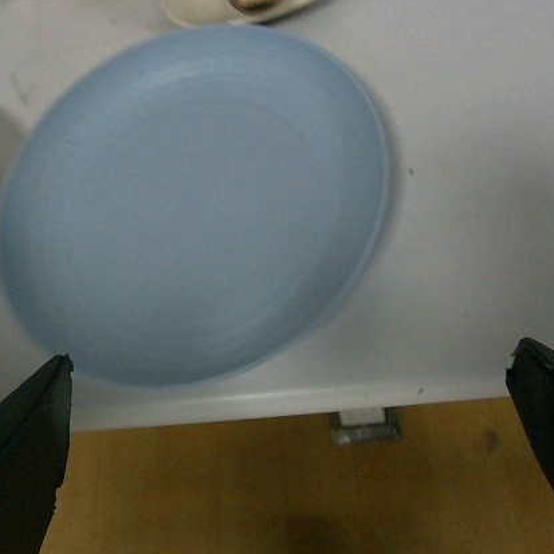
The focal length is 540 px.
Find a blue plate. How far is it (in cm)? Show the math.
Pixel: (189, 212)
Edge pixels: (22, 319), (363, 92)
Apparent span = √((363 − 22)² + (319 − 92)²) = 410 px
Physical span ≈ 21.9 cm
Depth = focal length × physical span ÷ apparent span = 540 × 21.9 ÷ 410 = 28.8 cm
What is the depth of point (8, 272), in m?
0.29
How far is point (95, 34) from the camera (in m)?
0.40
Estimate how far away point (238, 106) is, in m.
0.33
